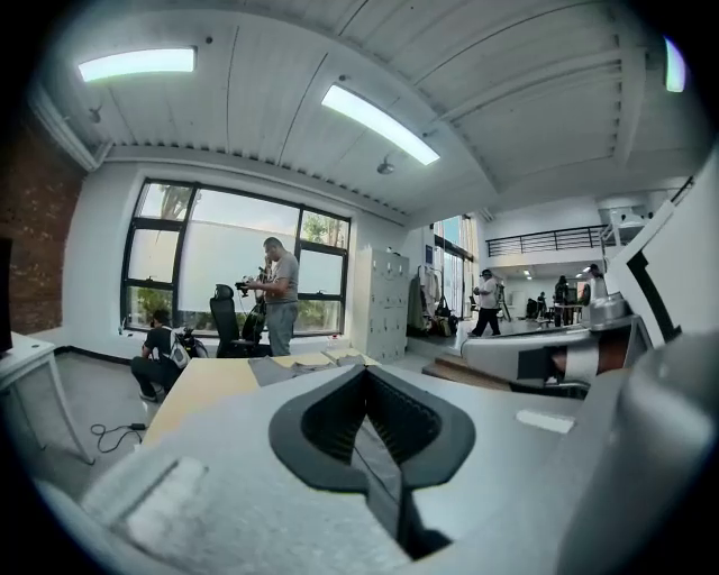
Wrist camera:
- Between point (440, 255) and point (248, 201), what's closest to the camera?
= point (248, 201)
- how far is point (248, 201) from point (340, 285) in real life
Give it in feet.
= 6.7
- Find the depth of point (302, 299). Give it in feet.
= 8.5
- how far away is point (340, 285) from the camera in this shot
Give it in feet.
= 9.8
